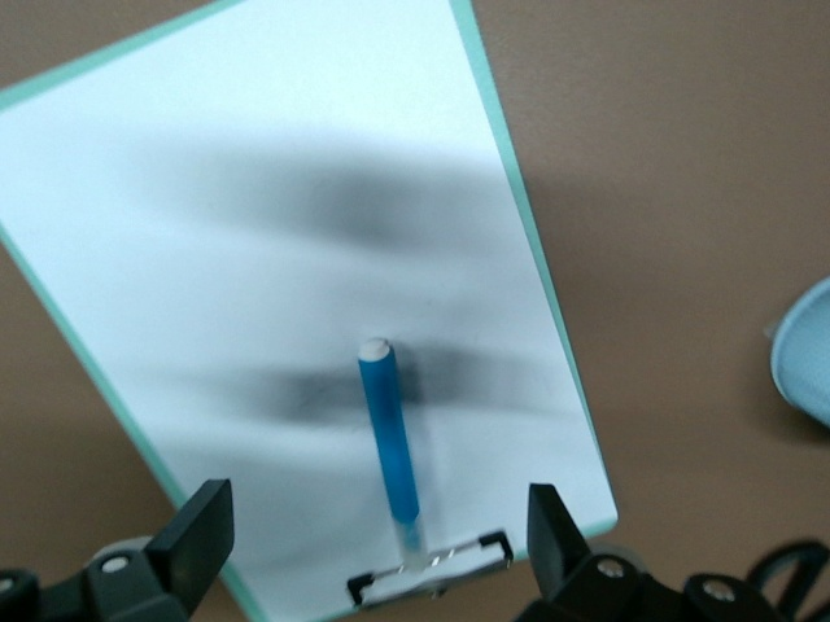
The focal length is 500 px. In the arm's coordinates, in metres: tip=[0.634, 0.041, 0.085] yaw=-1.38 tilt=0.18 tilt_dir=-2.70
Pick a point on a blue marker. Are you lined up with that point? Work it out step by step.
Blue marker: at (391, 436)
Spot straight below the gripper: (385, 392)
Error right in the picture ≈ 0.002 m
Error up in the picture ≈ -0.025 m
Picture right, in the arm's axes = (cos(yaw), sin(yaw)) = (cos(-1.38), sin(-1.38)) = (0.190, -0.982)
Picture up, in the arm's axes = (-sin(yaw), cos(yaw)) = (0.982, 0.190)
Move = error right × picture right + error up × picture up = 0.002 × (0.190, -0.982) + (-0.025) × (0.982, 0.190) = (-0.024, -0.007) m
Goal = tip + move = (0.634, 0.041) + (-0.024, -0.007) = (0.610, 0.034) m
Length of the move = √((-0.024)² + (-0.007)²) = 0.025 m
Lined up (within 0.02 m)? 0.025 ≥ 0.02, so no
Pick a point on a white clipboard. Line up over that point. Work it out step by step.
White clipboard: at (287, 245)
Spot straight below the gripper: (385, 392)
Error right in the picture ≈ -0.042 m
Error up in the picture ≈ 0.068 m
Picture right, in the arm's axes = (cos(yaw), sin(yaw)) = (cos(-1.38), sin(-1.38)) = (0.190, -0.982)
Picture up, in the arm's axes = (-sin(yaw), cos(yaw)) = (0.982, 0.190)
Move = error right × picture right + error up × picture up = -0.042 × (0.190, -0.982) + 0.068 × (0.982, 0.190) = (0.059, 0.054) m
Goal = tip + move = (0.634, 0.041) + (0.059, 0.054) = (0.693, 0.095) m
Length of the move = √(0.059² + 0.054²) = 0.080 m
Lined up before moving (within 0.02 m)? 0.080 ≥ 0.02, so no
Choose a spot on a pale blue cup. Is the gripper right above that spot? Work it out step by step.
Pale blue cup: at (807, 357)
Spot straight below the gripper: (385, 392)
Error right in the picture ≈ 0.197 m
Error up in the picture ≈ 0.014 m
Picture right, in the arm's axes = (cos(yaw), sin(yaw)) = (cos(-1.38), sin(-1.38)) = (0.190, -0.982)
Picture up, in the arm's axes = (-sin(yaw), cos(yaw)) = (0.982, 0.190)
Move = error right × picture right + error up × picture up = 0.197 × (0.190, -0.982) + 0.014 × (0.982, 0.190) = (0.051, -0.191) m
Goal = tip + move = (0.634, 0.041) + (0.051, -0.191) = (0.685, -0.150) m
Length of the move = √(0.051² + (-0.191)²) = 0.198 m
Lined up (within 0.02 m)? 0.198 ≥ 0.02, so no
